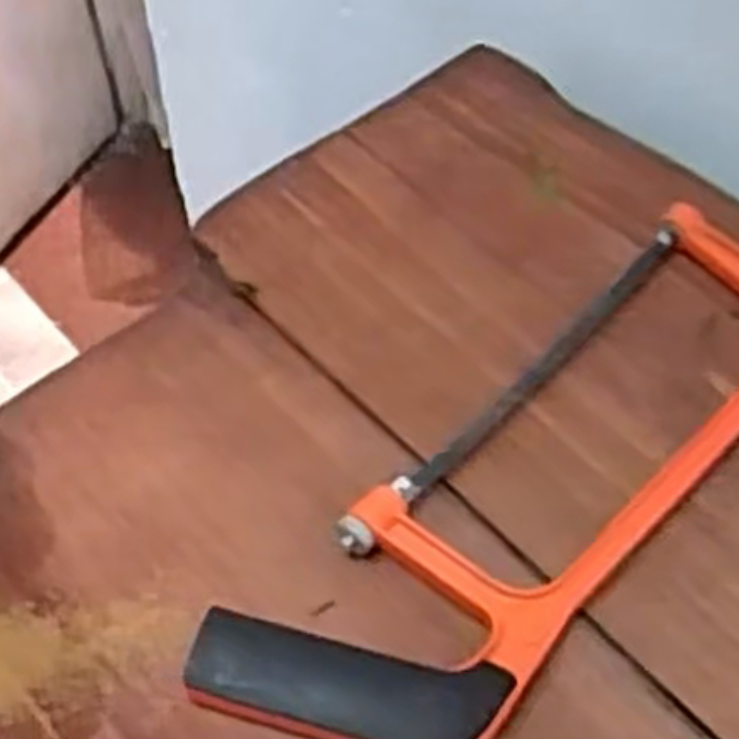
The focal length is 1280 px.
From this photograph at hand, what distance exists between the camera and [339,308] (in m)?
0.489

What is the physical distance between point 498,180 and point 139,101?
59.48 inches

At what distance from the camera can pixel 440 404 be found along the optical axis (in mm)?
453

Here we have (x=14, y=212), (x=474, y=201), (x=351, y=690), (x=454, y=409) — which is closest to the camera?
(x=351, y=690)

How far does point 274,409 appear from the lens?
0.457m

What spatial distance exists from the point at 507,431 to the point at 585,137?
0.151 meters

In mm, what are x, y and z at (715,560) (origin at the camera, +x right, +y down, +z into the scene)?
(111, 61, 417)

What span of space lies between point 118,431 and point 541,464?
0.149 m

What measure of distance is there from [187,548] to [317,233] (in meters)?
0.148

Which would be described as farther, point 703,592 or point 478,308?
point 478,308

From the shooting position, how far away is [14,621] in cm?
41.0

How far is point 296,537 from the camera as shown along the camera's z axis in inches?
16.80

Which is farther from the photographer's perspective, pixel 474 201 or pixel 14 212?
pixel 14 212

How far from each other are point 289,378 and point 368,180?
10.3 cm

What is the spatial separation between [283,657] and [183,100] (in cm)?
62.4

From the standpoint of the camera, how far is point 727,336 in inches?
18.56

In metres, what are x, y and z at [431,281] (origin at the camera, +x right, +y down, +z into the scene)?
(0.024, -0.033, 0.496)

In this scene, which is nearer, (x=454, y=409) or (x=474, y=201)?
(x=454, y=409)

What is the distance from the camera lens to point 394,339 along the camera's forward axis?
479mm

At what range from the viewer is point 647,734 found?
1.259 feet

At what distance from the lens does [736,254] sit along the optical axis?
19.10 inches

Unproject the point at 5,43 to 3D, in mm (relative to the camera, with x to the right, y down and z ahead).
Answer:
(-478, -428, 1689)

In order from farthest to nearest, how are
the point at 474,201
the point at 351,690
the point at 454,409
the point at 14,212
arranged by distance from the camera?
1. the point at 14,212
2. the point at 474,201
3. the point at 454,409
4. the point at 351,690
